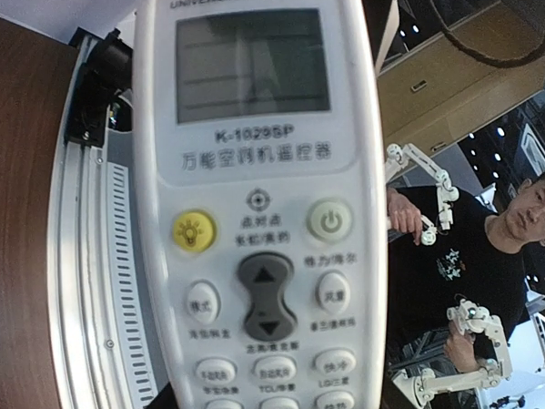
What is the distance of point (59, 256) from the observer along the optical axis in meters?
0.31

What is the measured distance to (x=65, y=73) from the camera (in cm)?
43.9

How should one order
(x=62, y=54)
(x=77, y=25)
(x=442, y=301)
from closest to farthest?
(x=62, y=54), (x=77, y=25), (x=442, y=301)

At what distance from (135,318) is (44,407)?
6.69 inches

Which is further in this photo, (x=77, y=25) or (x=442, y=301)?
(x=442, y=301)

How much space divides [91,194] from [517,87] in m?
2.66

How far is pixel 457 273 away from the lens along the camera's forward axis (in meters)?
0.79

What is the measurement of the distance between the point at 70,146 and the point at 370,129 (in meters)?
0.48

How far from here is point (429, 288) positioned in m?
0.83

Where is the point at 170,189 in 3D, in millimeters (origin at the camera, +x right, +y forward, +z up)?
(-18, 53, 3)

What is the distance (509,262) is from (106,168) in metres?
1.04

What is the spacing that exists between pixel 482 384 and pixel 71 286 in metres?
0.97

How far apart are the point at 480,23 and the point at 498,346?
2.53m

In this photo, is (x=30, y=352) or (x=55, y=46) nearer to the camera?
(x=30, y=352)

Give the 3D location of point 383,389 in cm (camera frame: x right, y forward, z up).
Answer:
(3.4, 7.8, -5.6)

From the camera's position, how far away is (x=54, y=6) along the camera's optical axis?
413mm

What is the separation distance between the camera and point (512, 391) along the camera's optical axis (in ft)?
7.46

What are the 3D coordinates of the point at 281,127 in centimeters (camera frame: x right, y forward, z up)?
(0.2, 5.2, 1.3)

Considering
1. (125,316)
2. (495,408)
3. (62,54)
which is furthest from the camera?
(495,408)

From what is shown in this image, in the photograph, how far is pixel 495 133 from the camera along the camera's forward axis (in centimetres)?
359.4

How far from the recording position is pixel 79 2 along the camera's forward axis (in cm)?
44.0

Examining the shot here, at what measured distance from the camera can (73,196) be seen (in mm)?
367

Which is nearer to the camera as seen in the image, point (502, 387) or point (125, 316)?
point (125, 316)
